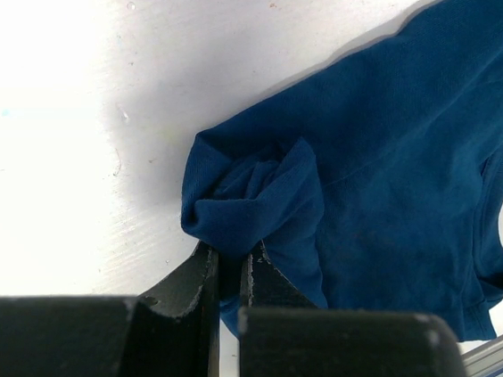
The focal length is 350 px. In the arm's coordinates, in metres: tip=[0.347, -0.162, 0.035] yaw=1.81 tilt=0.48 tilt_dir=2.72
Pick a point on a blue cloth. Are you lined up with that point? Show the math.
Blue cloth: pixel (370, 172)
Where the gripper would land: (224, 211)
Error right in the picture ≈ 0.074 m
Error up in the picture ≈ 0.013 m
Picture right, in the arm's axes = (cos(yaw), sin(yaw)) = (cos(1.81), sin(1.81)) = (-0.237, 0.972)
Picture up, in the arm's axes = (-sin(yaw), cos(yaw)) = (-0.972, -0.237)
Move = error right × picture right + error up × picture up = 0.074 × (-0.237, 0.972) + 0.013 × (-0.972, -0.237) = (-0.030, 0.069) m
Target = tip + move = (0.347, -0.162) + (-0.030, 0.069) = (0.317, -0.093) m
Distance to move = √((-0.030)² + 0.069²) = 0.075 m
Lined up (within 0.02 m)? 0.075 ≥ 0.02, so no
